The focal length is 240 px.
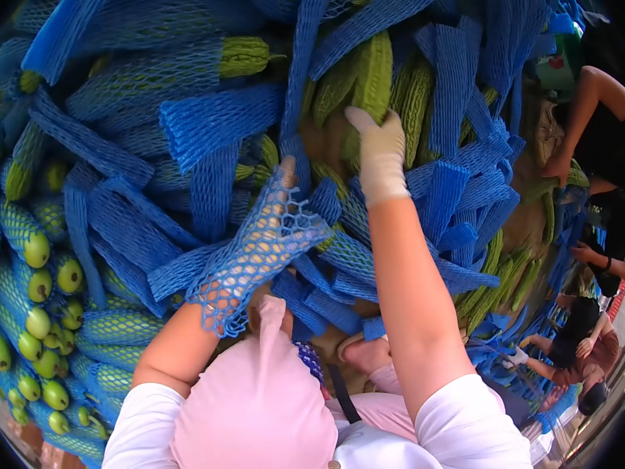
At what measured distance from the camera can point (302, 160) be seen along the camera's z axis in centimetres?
36.9

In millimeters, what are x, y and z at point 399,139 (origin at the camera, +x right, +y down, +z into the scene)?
(108, -117, 267)

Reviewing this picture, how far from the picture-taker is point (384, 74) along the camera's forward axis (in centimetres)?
24.4

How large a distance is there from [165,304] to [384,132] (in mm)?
399

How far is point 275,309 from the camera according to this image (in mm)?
320

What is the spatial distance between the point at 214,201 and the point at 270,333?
0.607 feet

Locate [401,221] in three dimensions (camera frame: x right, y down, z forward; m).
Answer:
(0.098, -0.014, 0.253)

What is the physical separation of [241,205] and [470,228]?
1.328ft

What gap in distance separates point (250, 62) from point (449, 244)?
466 millimetres

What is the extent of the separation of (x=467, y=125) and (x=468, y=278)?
325 millimetres

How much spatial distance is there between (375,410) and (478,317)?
0.391 meters

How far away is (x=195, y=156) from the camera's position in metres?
0.171

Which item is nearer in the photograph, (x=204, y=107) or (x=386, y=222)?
(x=204, y=107)

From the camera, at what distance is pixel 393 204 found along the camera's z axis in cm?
25.4

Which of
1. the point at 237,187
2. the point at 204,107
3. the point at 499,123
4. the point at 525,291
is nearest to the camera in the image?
the point at 204,107

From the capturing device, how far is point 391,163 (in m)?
0.252

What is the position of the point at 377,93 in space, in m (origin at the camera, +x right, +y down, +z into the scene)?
(0.083, -0.175, 0.255)

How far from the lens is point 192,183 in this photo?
0.272m

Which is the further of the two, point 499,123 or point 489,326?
point 489,326

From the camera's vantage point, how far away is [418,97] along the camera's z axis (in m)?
0.336

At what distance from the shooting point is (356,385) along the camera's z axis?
66.3cm

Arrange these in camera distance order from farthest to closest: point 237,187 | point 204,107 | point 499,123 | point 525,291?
point 525,291 > point 499,123 > point 237,187 > point 204,107

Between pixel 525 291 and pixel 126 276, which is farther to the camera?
pixel 525 291
